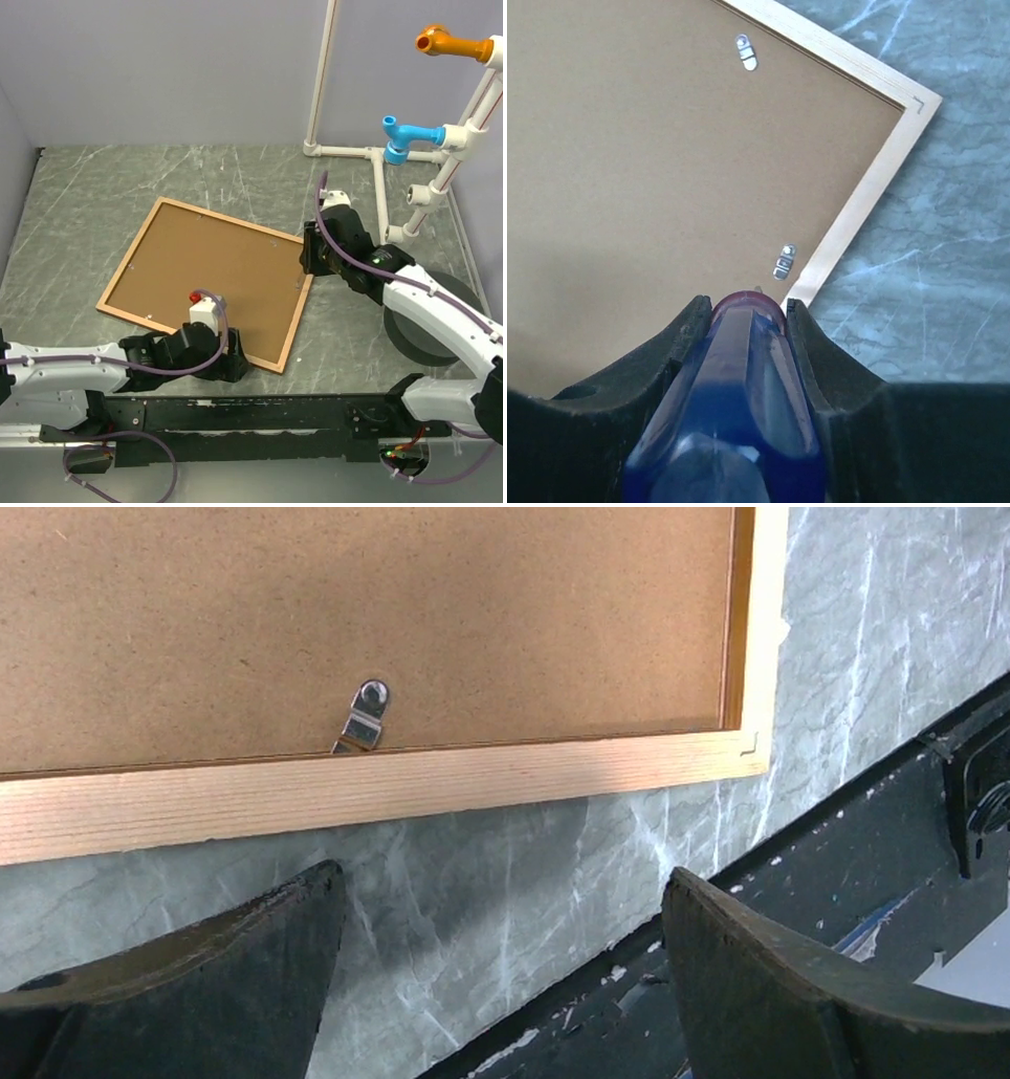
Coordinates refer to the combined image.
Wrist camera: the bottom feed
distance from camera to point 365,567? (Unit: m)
approx. 0.135 metres

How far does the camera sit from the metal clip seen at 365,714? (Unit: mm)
approx. 138 millimetres

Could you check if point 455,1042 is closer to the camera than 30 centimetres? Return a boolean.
true

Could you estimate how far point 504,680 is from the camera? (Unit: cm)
approx. 15.4 centimetres

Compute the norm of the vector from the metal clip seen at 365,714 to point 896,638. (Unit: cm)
approx. 22.6 centimetres

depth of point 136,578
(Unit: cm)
approx. 11.6 centimetres

